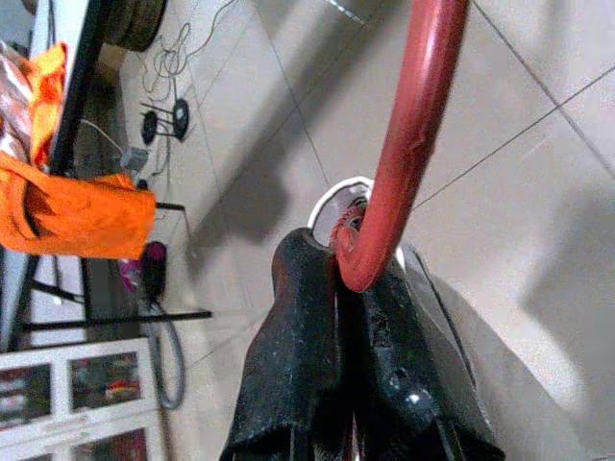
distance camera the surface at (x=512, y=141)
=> About 0.694 meters.
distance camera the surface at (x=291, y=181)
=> About 1.148 meters.
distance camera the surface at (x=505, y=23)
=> About 0.707 meters.
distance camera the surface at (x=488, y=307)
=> About 0.714 meters.
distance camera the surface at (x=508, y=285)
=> About 0.691 meters.
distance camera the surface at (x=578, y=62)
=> About 0.624 meters.
